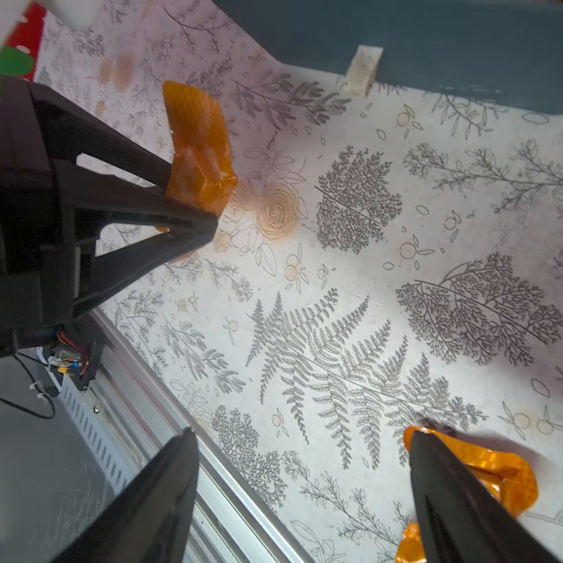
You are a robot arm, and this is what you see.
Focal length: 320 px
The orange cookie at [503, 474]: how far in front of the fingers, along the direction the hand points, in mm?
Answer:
33 mm.
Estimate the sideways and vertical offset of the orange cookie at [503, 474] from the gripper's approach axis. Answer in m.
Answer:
0.095 m right / 0.057 m down.
